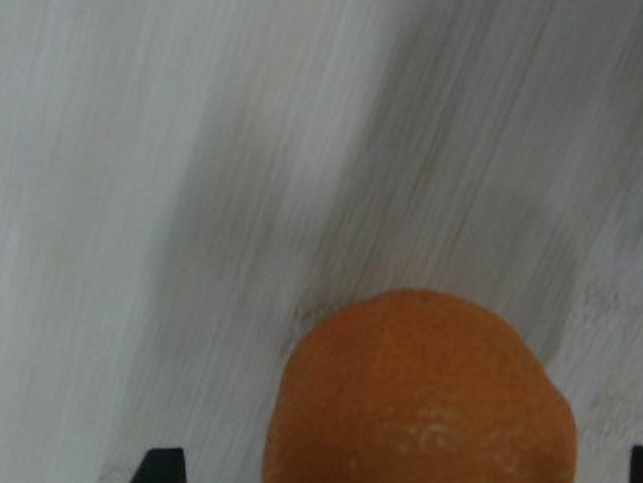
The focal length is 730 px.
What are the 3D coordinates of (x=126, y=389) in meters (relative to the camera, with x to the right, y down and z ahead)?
(-0.052, 0.040, 0.199)

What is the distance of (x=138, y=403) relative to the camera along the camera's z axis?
0.20 meters

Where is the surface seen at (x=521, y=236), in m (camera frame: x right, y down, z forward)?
(0.053, -0.001, 0.192)

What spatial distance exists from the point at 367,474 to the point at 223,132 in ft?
0.28

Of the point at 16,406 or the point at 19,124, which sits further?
the point at 16,406

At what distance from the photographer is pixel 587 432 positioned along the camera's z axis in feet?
0.72

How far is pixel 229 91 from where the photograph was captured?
0.17m

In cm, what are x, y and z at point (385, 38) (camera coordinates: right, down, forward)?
(1.5, -4.8, 16.9)

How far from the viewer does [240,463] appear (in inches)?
8.32

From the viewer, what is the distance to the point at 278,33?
16.6 centimetres

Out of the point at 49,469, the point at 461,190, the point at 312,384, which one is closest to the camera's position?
the point at 312,384

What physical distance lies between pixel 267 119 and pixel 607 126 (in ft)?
0.28

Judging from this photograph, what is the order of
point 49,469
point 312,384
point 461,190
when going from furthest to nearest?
point 49,469 > point 461,190 > point 312,384

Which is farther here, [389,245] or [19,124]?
[389,245]

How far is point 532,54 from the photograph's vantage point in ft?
0.57

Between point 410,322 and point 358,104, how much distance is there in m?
0.05

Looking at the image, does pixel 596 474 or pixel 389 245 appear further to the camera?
pixel 596 474

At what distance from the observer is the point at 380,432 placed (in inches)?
5.64

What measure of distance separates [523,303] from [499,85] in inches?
2.44

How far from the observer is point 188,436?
0.677 feet

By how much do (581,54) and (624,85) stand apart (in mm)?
15

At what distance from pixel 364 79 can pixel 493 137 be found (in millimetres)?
36

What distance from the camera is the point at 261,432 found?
0.21 meters
